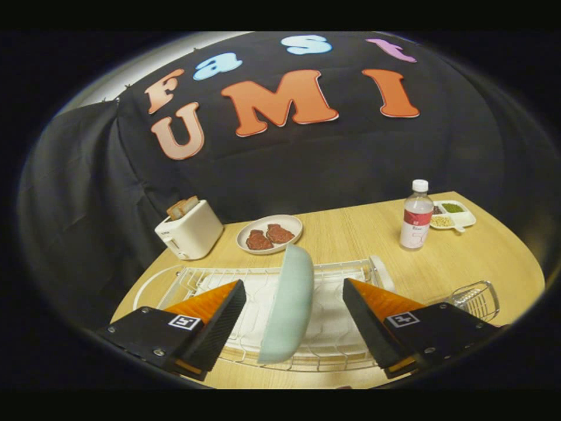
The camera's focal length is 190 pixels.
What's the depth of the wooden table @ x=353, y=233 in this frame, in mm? 461 millimeters
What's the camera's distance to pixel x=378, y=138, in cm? 50.3 centimeters
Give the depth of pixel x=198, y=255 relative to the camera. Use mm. 522 millimeters
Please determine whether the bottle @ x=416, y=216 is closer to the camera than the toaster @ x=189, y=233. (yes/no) yes
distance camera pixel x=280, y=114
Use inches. 21.0 inches
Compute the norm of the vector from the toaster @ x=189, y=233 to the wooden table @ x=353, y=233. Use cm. 44.7 centimeters
